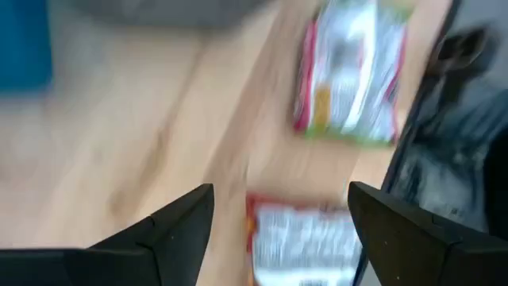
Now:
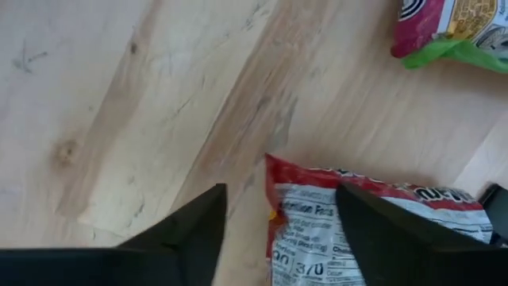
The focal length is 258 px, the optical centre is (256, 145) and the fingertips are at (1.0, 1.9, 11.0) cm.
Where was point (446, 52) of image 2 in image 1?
[317, 133]
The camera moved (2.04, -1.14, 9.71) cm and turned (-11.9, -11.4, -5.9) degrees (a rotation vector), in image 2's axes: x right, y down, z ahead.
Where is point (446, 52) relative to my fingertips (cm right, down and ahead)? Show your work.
In image 1: (317, 133)
Lens distortion: small
Without the rotation = (317, 133) rotated by (11.9, 11.4, 5.9) degrees = (382, 85)
Shift in x = 382 - 446 = -64 px
Pixels from centre = 382 - 256 = 126 px
Depth = (focal length · move right - pixels from centre · move ahead) / shift = (258 · 2.04 - 126 · 9.71) / (-64) = (526.32 - 1223.46) / (-64) = -697.14 / (-64) = 10.9 cm
Right of the camera ≈ 8.2 cm
Down from the camera ≈ -4.0 cm
Offset = (right, down, depth) - fingertips = (8.2, -4.0, 10.9) - (1.0, 1.9, 11.0) = (7.2, -5.9, -0.1) cm
Is that point where the fingertips would close? no
